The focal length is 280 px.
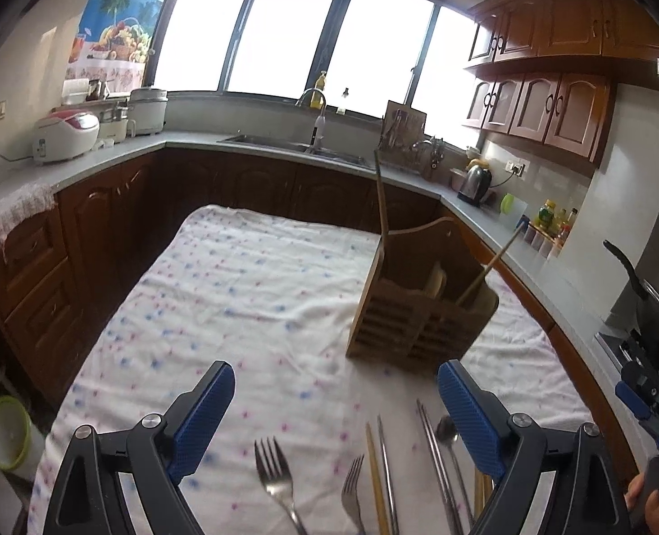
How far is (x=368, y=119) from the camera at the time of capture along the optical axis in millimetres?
1636

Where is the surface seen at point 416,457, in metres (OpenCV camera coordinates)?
(0.088, 0.191, 0.225)

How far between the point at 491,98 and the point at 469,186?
0.65 metres

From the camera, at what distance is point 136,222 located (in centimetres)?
105.1

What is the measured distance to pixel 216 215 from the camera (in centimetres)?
56.8

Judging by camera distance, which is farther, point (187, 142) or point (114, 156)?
point (187, 142)

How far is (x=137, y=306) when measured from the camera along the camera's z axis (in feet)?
1.01

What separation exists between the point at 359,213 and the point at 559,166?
1.15 metres

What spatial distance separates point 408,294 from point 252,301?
213 mm

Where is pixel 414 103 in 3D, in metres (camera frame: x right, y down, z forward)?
(0.589, -1.180, 1.669)

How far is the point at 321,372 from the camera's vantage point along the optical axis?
0.984ft

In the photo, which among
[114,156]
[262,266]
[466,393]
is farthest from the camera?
[114,156]

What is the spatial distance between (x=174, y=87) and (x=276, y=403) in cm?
221.9

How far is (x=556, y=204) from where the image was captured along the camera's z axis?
1050 millimetres

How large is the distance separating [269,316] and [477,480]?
32.7cm

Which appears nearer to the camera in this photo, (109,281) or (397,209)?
(109,281)

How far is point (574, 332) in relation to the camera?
44.0 centimetres

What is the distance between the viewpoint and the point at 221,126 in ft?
5.23

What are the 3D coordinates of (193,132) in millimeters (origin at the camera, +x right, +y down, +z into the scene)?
(-851, -858, 1447)

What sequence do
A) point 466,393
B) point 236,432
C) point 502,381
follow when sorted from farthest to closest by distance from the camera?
point 502,381 → point 236,432 → point 466,393

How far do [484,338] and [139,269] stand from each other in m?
1.44

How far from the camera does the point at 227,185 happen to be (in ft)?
4.08

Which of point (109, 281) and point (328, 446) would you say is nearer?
point (328, 446)
